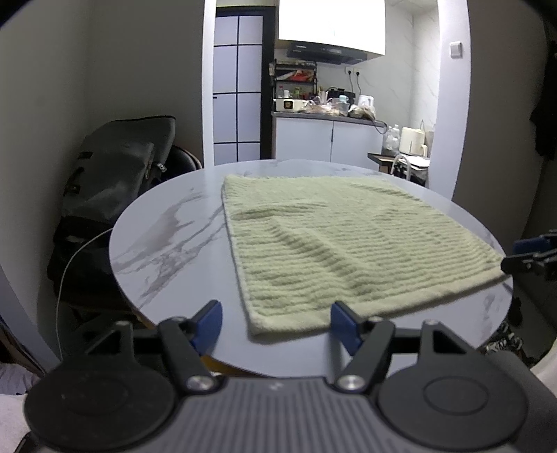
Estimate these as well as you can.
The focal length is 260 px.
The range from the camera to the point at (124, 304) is 22 inches.
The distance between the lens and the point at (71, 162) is 26 inches.
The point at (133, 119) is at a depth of 28 inches.
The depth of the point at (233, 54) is 80 inches.
